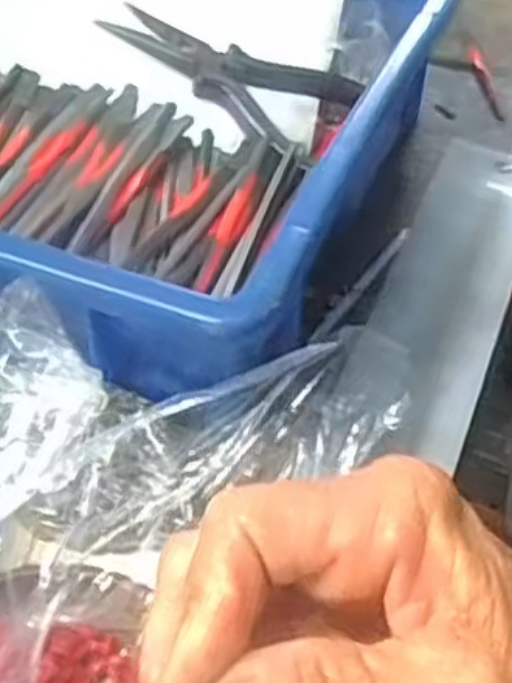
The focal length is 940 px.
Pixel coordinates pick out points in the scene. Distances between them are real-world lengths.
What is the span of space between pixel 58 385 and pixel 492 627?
18.4cm

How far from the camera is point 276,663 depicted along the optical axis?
0.657ft

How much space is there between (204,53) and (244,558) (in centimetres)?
32.3

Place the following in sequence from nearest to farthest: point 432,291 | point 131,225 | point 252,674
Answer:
point 252,674
point 131,225
point 432,291

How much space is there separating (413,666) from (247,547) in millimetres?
40

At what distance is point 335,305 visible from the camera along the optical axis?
0.410 m

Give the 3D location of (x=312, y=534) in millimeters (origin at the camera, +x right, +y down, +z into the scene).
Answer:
(12, 40, 205)

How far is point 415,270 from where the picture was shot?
42.5cm

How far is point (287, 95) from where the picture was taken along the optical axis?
18.73 inches

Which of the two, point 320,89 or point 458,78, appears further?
point 458,78

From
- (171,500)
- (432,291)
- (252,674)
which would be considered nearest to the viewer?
(252,674)

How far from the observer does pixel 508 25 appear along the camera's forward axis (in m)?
0.587

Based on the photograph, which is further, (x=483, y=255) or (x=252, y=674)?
(x=483, y=255)

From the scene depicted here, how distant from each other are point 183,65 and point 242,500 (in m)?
0.309

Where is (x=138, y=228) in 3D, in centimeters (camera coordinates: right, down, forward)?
(-4.7, -4.5, 37.0)

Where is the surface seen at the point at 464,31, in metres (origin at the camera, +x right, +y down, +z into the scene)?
(0.131, -0.194, 0.576)

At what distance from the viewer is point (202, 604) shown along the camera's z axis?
0.201 metres

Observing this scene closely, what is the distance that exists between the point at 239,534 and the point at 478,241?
266mm

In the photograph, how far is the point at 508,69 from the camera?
0.543 m

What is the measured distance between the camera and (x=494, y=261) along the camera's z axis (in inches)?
16.57

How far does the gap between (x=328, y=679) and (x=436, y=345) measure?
21.4 centimetres

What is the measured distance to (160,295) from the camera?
303 millimetres

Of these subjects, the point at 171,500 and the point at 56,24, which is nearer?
the point at 171,500
